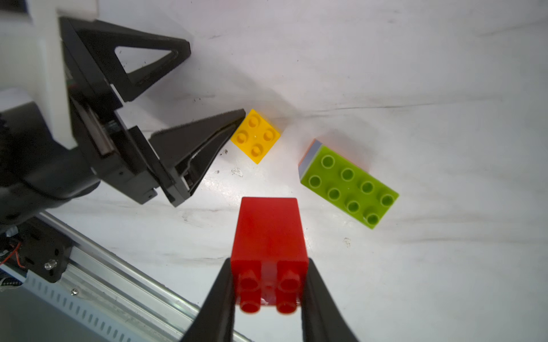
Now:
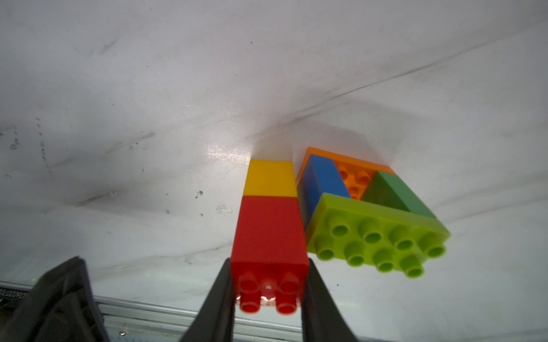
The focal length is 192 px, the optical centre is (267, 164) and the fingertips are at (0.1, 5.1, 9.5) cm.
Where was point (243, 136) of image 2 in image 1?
[273, 117]
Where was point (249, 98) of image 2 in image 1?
[285, 92]
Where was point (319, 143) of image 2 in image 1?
[322, 137]
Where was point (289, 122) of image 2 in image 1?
[306, 116]
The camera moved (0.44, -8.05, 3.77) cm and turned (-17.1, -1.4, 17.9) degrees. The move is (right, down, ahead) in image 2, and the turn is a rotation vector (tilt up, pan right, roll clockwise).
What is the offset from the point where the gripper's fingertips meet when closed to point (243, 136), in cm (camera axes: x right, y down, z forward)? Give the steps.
In image 1: (273, 117)
Lens distortion: small
Corrected for the turn = (273, 117) rotated by (17.1, 1.4, -17.9) degrees = (252, 50)
Shift in y = 50 - 136 = -86 px
Pixels from centre = 50 - 164 = -114 px
Depth = (focal length × move down - pixels from centre × move ahead) / shift = (192 × (-8.05) - (-114) × 3.77) / (-86) = (-1545.6 - (-429.78)) / (-86) = -1115.82 / (-86) = 13.0 cm
Right of the camera ≈ -1.6 cm
Down from the camera ≈ -1.7 cm
Offset = (right, down, depth) - fingertips = (-1.6, -1.7, 13.0) - (0.1, 5.1, 9.5) = (-1.7, -6.8, 3.5) cm
Between the fingers? no
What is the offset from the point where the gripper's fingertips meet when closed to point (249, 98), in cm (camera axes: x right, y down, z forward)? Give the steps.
In image 1: (285, 92)
Lens distortion: small
Corrected for the turn = (285, 92) rotated by (17.1, 1.4, -17.9) degrees = (256, 13)
Shift in y = 13 - 98 = -85 px
Pixels from centre = 13 - 164 = -151 px
Depth = (focal length × move down - pixels from centre × move ahead) / shift = (192 × (-8.05) - (-151) × 3.77) / (-85) = (-1545.6 - (-569.27)) / (-85) = -976.33 / (-85) = 11.5 cm
Right of the camera ≈ -1.1 cm
Down from the camera ≈ -3.7 cm
Offset = (right, down, depth) - fingertips = (-1.1, -3.7, 11.5) - (0.1, 5.1, 9.5) = (-1.2, -8.8, 2.0) cm
Between the fingers? no
